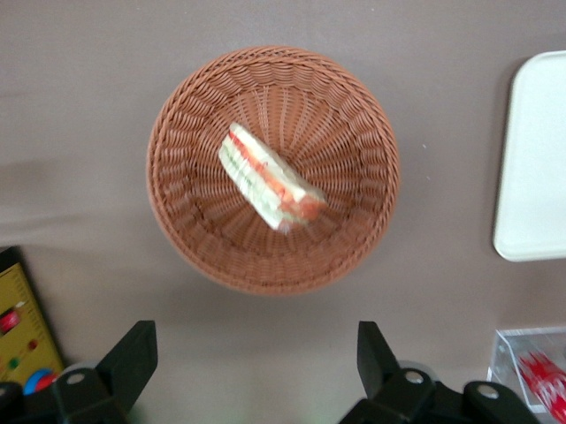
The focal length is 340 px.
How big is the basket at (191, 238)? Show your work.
True span ≈ 28.7 cm
Edges: (147, 170), (398, 170)
Span in the image = 398 − 147 = 251 px
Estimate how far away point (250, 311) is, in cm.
52.0
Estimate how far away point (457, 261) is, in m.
0.490
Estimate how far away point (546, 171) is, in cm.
44.2
